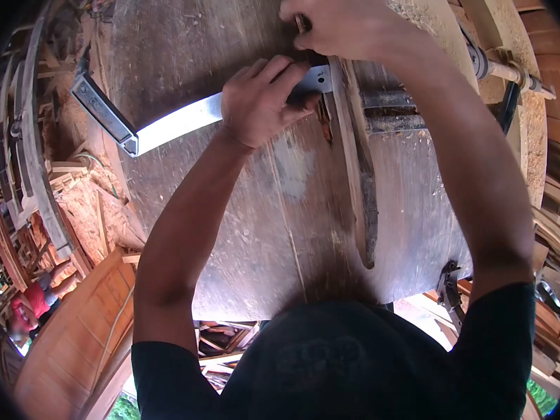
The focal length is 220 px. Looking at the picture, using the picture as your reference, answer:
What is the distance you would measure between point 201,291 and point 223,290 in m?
0.054

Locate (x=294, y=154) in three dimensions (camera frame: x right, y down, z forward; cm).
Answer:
(2.1, -7.8, 29.7)

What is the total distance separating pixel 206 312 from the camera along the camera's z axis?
1.426 ft

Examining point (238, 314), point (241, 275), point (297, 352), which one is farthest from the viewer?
point (238, 314)

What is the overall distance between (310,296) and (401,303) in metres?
1.666

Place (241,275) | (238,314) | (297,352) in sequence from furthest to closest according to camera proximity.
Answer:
1. (238,314)
2. (241,275)
3. (297,352)

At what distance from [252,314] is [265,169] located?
0.988 ft

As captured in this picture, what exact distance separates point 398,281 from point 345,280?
0.362 ft

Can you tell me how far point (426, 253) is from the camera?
32.8 centimetres

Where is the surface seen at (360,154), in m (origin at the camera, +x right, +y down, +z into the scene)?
(0.080, -0.055, 0.199)

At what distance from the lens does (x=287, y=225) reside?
0.334 meters

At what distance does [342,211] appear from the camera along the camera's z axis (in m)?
0.318

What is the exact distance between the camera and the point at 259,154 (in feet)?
0.986

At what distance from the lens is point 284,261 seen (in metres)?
0.358

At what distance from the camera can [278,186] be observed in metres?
0.315

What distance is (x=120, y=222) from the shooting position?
151.1 centimetres

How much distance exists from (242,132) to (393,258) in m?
0.318

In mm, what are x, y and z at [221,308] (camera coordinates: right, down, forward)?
(-129, 211, 419)

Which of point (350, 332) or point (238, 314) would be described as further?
point (238, 314)

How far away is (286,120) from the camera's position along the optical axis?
25.1 cm

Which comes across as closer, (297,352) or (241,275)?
(297,352)

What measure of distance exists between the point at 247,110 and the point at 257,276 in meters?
0.276
